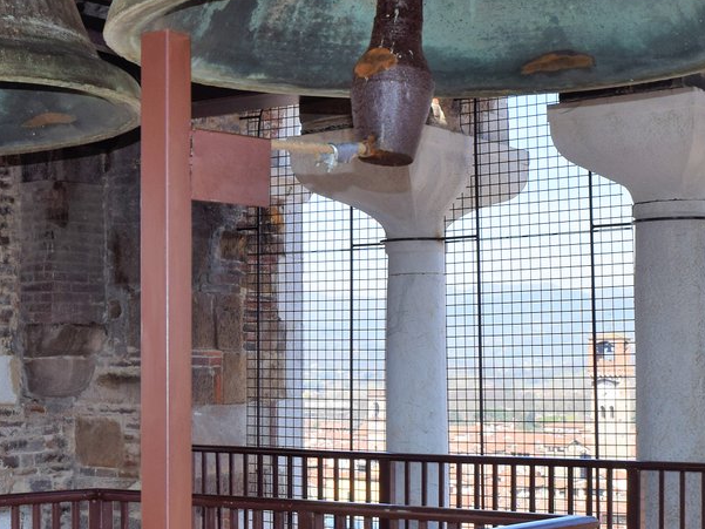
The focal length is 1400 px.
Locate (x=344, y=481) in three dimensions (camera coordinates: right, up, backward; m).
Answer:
(-0.09, -2.20, -14.18)

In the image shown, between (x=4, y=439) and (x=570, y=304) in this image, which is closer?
(x=4, y=439)

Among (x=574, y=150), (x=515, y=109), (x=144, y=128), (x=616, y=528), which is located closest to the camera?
(x=144, y=128)

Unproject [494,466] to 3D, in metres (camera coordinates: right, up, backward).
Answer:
(0.64, -0.92, -6.44)

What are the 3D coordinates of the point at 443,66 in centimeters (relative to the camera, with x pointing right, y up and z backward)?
(15, 34, -247)

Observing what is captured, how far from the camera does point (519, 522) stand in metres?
3.79

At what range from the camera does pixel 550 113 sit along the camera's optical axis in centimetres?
677

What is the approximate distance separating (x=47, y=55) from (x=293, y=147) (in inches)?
29.0

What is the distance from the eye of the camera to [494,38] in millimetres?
2476

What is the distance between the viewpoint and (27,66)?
8.44ft

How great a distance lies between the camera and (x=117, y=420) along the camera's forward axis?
7933 mm

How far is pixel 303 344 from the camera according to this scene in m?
12.9

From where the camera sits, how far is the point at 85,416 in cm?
796

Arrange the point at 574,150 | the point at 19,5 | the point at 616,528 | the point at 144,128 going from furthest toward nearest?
the point at 616,528, the point at 574,150, the point at 19,5, the point at 144,128

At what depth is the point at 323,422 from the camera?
13142mm

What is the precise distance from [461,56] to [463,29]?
5cm

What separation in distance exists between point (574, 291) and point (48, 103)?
10494 mm

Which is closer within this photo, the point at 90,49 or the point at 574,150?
the point at 90,49

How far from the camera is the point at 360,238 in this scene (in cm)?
1249

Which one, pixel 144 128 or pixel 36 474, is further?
pixel 36 474

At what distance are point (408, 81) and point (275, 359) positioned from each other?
9.73m

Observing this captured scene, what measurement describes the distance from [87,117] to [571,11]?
46.9 inches

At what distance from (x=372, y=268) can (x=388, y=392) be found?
4551 millimetres
